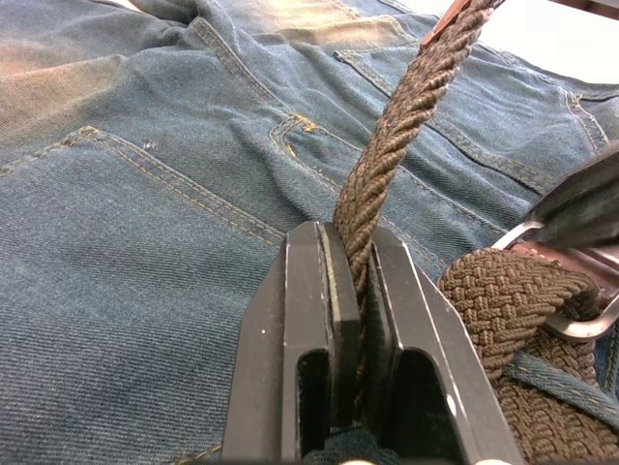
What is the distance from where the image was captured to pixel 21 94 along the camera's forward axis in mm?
203

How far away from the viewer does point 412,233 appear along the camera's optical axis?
0.544 ft

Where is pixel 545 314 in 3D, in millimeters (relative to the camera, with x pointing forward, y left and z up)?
(85, -54, -19)

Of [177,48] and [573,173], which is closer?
[573,173]

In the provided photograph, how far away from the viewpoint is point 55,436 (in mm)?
97

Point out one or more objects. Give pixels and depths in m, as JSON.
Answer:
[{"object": "silver buckle", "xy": [571, 325], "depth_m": 0.096}, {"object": "woven coil", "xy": [502, 300], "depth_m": 0.086}]

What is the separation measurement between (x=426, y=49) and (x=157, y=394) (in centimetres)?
11.1

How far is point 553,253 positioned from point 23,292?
18.0 cm

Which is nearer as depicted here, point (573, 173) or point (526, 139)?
point (573, 173)

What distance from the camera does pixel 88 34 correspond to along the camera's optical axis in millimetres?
264

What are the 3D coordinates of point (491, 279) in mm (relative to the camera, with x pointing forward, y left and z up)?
(96, -47, -13)

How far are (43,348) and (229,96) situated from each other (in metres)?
0.168

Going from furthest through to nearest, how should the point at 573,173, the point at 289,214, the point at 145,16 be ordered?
the point at 145,16 → the point at 289,214 → the point at 573,173

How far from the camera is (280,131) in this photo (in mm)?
203

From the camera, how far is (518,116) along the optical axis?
0.873 feet

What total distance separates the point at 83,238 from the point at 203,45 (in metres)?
0.174

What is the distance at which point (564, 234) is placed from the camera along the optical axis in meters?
0.129

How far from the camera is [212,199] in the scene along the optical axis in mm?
168
